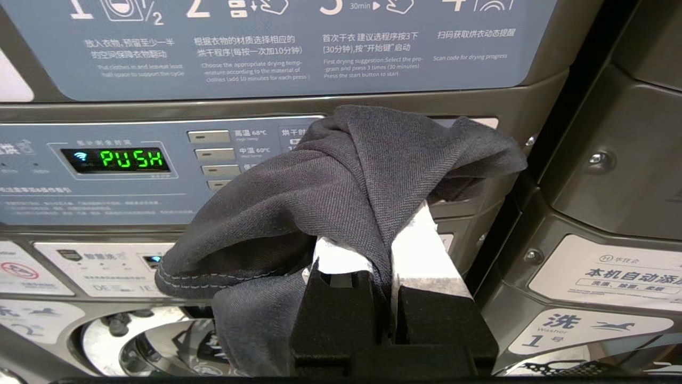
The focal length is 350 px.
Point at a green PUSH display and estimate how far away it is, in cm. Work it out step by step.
Pixel: (130, 159)
Opposite edges: (67, 161), (165, 159)
Size in the image = √((165 − 67)² + (161 − 159)²) = 98 px
Physical size ≈ 6.9 cm
Distance from the camera = focal length × physical size ÷ size in the image = 350 × 6.9 ÷ 98 = 24.6 cm
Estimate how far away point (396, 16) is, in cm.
18.1
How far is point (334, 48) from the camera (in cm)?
19.2
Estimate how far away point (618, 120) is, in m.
0.246
